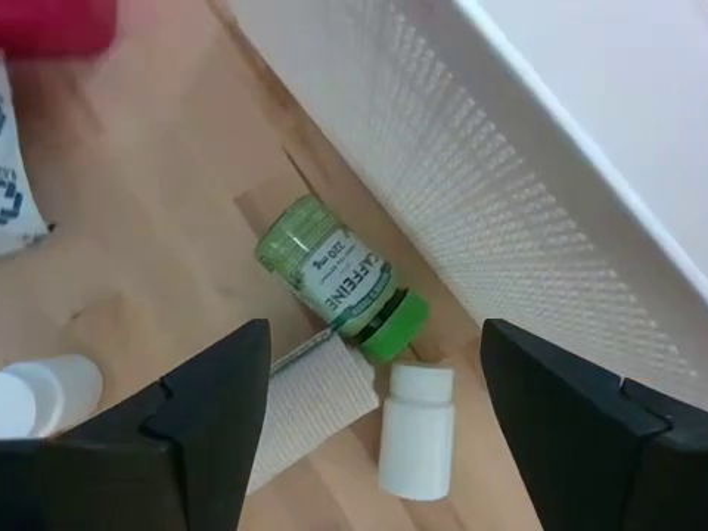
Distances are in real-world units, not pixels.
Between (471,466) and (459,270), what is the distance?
0.430ft

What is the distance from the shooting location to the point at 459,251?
22.1 cm

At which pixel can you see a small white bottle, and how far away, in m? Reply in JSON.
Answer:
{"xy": [412, 428], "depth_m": 0.270}

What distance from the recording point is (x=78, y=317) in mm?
283

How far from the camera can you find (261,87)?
306 mm

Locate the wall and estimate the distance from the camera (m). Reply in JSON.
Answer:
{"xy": [465, 192], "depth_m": 0.164}

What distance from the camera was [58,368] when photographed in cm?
24.6

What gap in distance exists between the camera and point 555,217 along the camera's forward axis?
0.394 feet

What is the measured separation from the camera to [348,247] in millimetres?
260

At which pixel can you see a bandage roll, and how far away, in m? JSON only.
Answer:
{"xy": [313, 406], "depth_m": 0.261}

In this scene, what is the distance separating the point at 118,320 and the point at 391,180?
0.18 meters

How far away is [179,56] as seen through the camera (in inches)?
11.95

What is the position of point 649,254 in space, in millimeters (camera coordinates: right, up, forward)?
(58, 2, 96)

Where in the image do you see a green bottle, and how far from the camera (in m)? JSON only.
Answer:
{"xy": [338, 280], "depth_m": 0.256}

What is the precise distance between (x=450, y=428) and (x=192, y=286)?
0.17 m

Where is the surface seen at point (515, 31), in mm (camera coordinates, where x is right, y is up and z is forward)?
(105, 152, 315)

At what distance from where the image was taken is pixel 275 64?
0.944ft

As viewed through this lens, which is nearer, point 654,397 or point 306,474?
point 654,397

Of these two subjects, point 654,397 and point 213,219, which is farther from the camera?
point 213,219

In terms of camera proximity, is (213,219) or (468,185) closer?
(468,185)

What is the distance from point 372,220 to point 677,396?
202 millimetres
